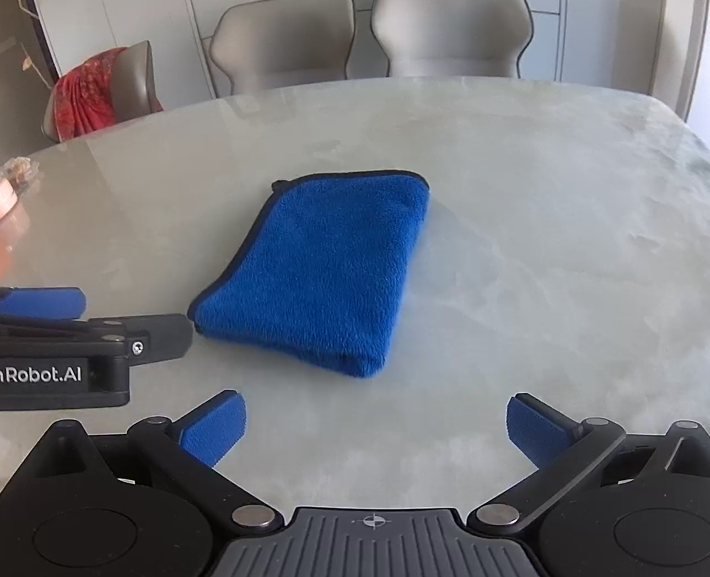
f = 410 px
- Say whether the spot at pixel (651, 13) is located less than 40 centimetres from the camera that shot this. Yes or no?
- No.
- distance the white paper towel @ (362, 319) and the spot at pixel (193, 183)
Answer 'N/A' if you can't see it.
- N/A
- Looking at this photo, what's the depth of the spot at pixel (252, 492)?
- ~20.4 centimetres.
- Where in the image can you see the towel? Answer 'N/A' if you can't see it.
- (320, 273)
